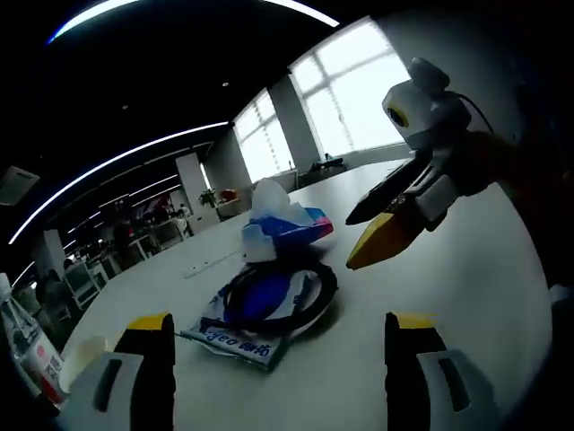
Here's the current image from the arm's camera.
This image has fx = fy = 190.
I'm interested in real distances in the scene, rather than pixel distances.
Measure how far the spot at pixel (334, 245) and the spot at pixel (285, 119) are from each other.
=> Approximately 309.7 centimetres.
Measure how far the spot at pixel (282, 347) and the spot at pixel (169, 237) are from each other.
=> Approximately 271.5 centimetres.
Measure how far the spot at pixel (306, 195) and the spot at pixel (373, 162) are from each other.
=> Approximately 154.4 centimetres.
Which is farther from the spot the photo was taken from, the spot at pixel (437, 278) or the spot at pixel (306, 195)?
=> It's the spot at pixel (306, 195).
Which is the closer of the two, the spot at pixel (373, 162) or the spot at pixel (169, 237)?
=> The spot at pixel (373, 162) is closer.
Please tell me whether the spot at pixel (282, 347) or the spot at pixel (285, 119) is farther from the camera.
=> The spot at pixel (285, 119) lies farther out.
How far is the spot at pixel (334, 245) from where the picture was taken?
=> 32.5 centimetres, roughly.
